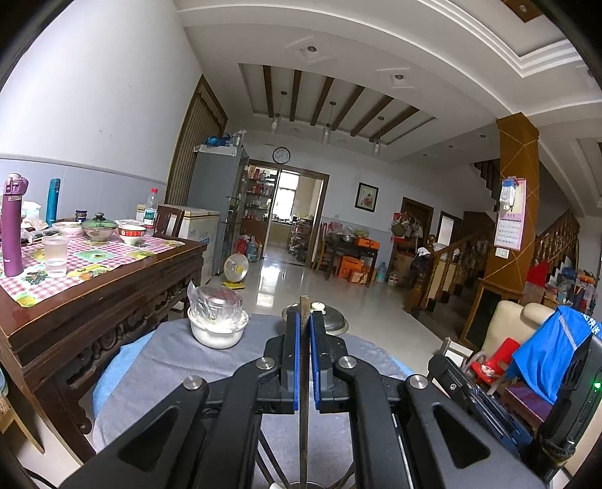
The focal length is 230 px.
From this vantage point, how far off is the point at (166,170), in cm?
About 211.4 centimeters
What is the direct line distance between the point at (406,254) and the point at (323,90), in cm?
About 382.2 centimeters
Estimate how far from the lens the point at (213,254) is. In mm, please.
About 2734 millimeters
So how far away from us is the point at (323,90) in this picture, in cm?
About 244.5 centimeters
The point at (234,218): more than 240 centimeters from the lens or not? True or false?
True
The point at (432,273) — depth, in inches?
About 116.4 inches
